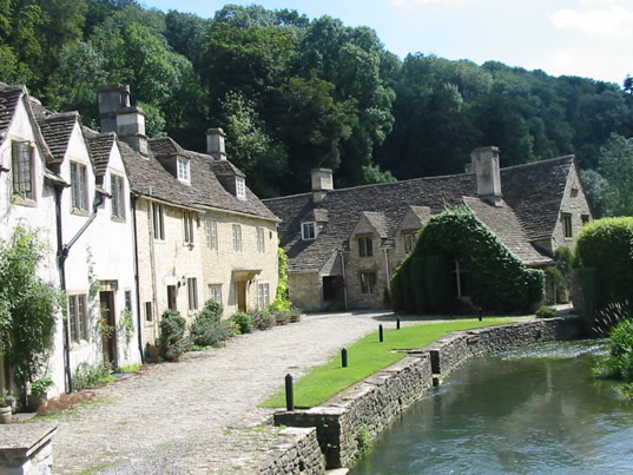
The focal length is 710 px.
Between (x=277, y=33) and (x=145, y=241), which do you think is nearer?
(x=145, y=241)

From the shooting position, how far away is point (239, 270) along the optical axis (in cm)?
3408

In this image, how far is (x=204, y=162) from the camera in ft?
123

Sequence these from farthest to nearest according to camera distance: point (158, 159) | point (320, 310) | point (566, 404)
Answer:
point (320, 310) → point (158, 159) → point (566, 404)

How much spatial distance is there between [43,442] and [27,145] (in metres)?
9.96

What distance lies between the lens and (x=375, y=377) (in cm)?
1674

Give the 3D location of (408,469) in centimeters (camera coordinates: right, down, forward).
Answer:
(167, 422, 1294)

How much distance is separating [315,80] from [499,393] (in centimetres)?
5150

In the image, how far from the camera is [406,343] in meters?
23.9

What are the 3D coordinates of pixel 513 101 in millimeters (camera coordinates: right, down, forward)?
(20969, -14438, 75551)

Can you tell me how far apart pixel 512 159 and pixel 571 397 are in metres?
58.2

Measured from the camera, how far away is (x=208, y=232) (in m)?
31.6

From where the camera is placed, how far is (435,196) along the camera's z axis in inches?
1901

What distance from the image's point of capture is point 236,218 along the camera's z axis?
3508 cm

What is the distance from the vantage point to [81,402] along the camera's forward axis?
16.0 m

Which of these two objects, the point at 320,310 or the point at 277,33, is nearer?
the point at 320,310

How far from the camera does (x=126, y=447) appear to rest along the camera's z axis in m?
11.5

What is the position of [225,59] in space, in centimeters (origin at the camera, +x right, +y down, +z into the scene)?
(-874, -1715, 6887)

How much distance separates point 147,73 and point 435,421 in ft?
180

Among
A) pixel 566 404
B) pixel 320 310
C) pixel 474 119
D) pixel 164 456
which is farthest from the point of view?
pixel 474 119

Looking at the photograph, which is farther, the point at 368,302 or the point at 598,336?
the point at 368,302

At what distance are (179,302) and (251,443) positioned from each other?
16.3 m

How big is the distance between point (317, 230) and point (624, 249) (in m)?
22.0
